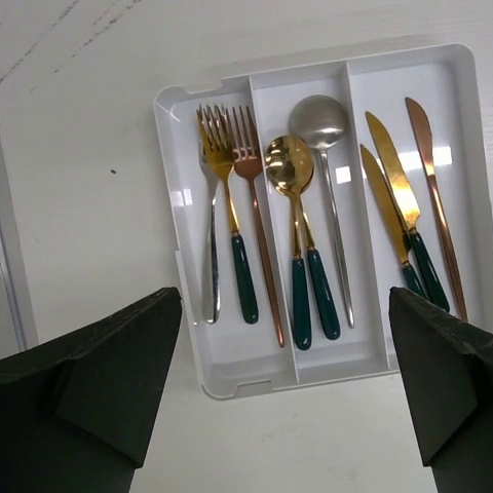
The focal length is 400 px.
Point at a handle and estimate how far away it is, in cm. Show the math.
Pixel: (243, 274)
Opposite edges: (235, 234), (252, 322)
Apparent span = √((252 − 235)² + (322 − 234)²) = 90 px
Real span ≈ 8.1 cm
Depth = focal length × real span ÷ apparent span = 400 × 8.1 ÷ 90 = 36.0 cm
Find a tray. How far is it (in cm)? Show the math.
Pixel: (240, 359)
Opposite edges: (311, 64), (354, 378)
Apparent span = √((354 − 311)² + (378 − 64)²) = 317 px
Real span ≈ 27.0 cm
Depth = focal length × real span ÷ apparent span = 400 × 27.0 ÷ 317 = 34.1 cm
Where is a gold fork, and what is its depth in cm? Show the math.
Pixel: (214, 125)
Opposite edges: (208, 106), (256, 321)
Apparent span = √((256 − 208)² + (321 − 106)²) = 220 px
Real span ≈ 19.4 cm
Depth = focal length × real span ÷ apparent span = 400 × 19.4 ÷ 220 = 35.3 cm
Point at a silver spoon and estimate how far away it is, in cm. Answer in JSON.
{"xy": [318, 118], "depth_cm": 34.7}
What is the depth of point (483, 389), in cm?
7.3
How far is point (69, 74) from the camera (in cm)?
35.4
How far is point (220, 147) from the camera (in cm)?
35.1
